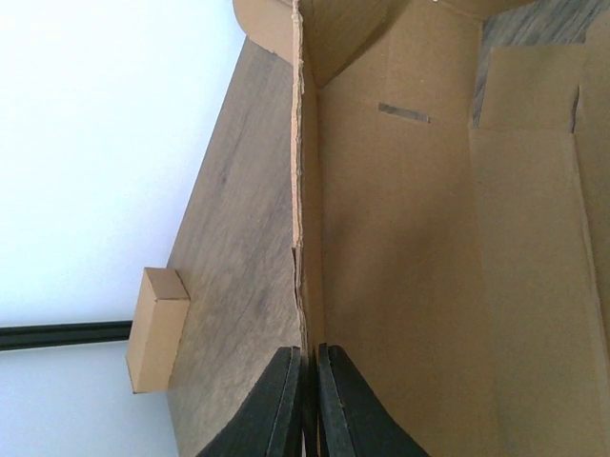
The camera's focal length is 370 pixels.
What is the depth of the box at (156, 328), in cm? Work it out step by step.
Physical size ~ 20.1 cm
Endpoints: (143, 391), (170, 269)
Size in the image = sqrt((170 - 143)**2 + (391 - 269)**2) = 125 px
Distance from the camera = focal length * physical size / size in the image = 370 * 20.1 / 125 = 59.5 cm
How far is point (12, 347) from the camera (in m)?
0.640
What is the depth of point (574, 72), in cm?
19.1
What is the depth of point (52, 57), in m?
0.439
